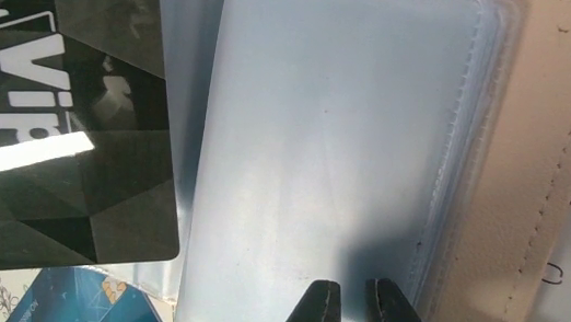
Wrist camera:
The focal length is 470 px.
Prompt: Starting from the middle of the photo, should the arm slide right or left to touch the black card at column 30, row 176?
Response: left

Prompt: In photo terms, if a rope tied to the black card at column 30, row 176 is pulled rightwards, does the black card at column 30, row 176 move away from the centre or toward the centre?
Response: toward the centre

